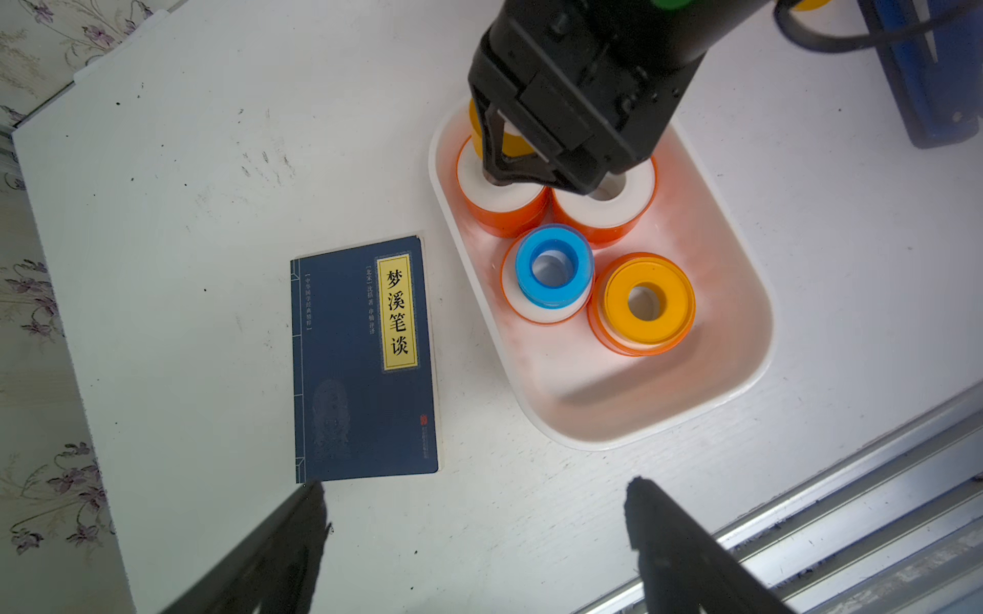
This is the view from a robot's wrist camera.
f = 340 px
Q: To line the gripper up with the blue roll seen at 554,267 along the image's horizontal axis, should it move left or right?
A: right
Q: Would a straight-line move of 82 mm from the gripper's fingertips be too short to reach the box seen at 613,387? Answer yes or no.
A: yes
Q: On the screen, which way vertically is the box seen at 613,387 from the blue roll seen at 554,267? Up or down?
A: down
